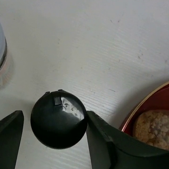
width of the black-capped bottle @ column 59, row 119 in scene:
0.041m
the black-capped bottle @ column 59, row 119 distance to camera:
0.125m
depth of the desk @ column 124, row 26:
0.261m
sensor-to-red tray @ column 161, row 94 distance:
0.255m
